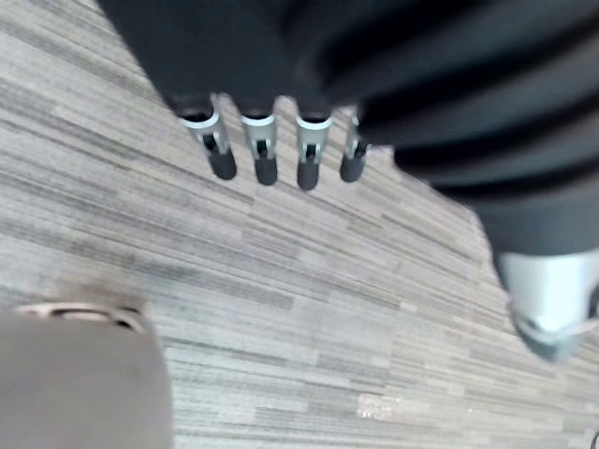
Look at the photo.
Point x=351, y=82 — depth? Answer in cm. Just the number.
8.0
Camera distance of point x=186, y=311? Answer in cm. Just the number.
52.7
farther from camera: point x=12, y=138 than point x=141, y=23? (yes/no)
yes
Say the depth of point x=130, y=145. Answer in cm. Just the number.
51.0
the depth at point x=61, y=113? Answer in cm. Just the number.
47.2
